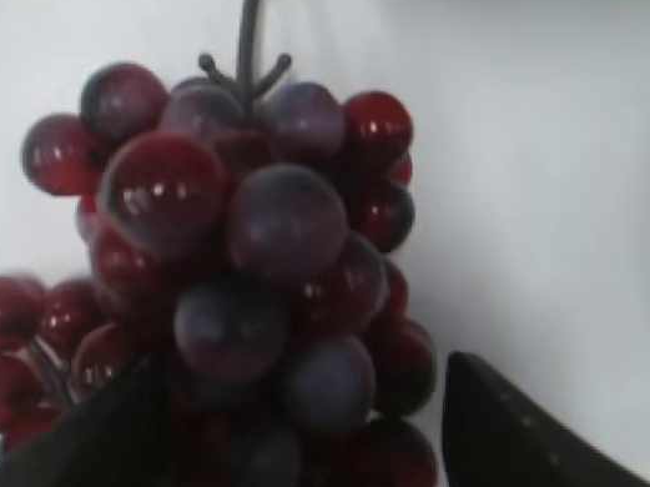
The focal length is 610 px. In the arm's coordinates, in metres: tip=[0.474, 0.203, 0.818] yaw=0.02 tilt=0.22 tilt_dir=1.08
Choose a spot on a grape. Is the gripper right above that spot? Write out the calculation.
Grape: pixel (255, 277)
Going straight down, the gripper lands at: (304, 413)
Offset right in the picture ≈ -0.010 m
Offset up in the picture ≈ 0.031 m
Picture right, in the arm's axes = (cos(yaw), sin(yaw)) = (cos(0.02), sin(0.02)) = (1.000, 0.020)
Picture up, in the arm's axes = (-sin(yaw), cos(yaw)) = (-0.020, 1.000)
Move = offset right · picture right + offset up · picture up = -0.010 · (1.000, 0.020) + 0.031 · (-0.020, 1.000) = (-0.011, 0.031) m
New position = tip + move = (0.474, 0.203) + (-0.011, 0.031) = (0.463, 0.234) m
Distance to move = √((-0.011)² + 0.031²) = 0.033 m
Lined up (within 0.02 m)? 0.033 ≥ 0.02, so no
